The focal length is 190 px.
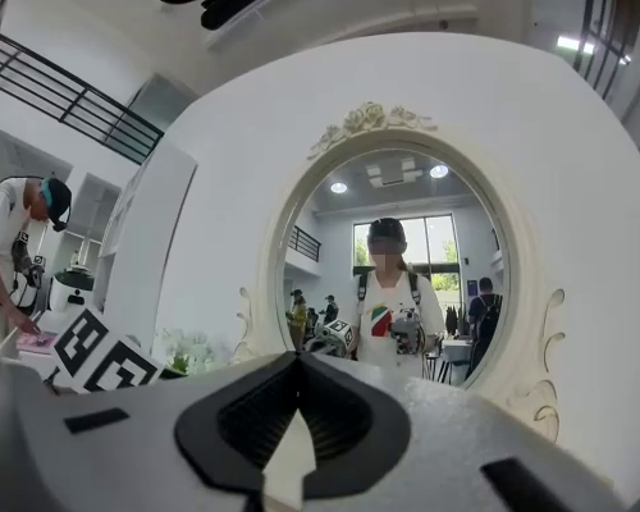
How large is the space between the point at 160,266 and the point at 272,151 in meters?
0.773

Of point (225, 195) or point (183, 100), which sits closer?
point (225, 195)

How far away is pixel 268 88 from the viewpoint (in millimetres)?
848

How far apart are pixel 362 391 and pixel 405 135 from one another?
0.476m

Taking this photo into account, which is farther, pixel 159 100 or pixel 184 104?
pixel 184 104

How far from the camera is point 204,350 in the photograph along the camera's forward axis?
0.386m

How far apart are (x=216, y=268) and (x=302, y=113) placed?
0.614 metres

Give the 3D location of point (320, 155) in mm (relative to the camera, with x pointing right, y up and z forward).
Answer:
(5, 247, 447)

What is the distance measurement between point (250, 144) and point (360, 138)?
1.662 feet

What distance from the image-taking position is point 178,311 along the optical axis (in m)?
0.611

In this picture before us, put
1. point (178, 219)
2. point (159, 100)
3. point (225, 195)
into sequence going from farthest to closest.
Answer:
1. point (159, 100)
2. point (178, 219)
3. point (225, 195)

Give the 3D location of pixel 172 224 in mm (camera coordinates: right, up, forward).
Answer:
(-774, 171, 840)

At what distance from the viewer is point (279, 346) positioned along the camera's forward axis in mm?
372

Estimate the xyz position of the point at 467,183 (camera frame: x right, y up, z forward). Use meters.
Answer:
(0.302, 0.146, 0.336)

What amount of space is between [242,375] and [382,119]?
51.1 cm

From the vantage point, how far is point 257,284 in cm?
42.2

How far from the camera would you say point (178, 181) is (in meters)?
0.870

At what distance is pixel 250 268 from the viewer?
18.49 inches

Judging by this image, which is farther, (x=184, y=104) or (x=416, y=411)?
(x=184, y=104)

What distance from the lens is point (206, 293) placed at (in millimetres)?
546

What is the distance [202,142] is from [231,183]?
2.528ft

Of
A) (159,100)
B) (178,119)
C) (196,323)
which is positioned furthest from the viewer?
(159,100)

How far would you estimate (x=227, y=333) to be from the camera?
44.9 centimetres
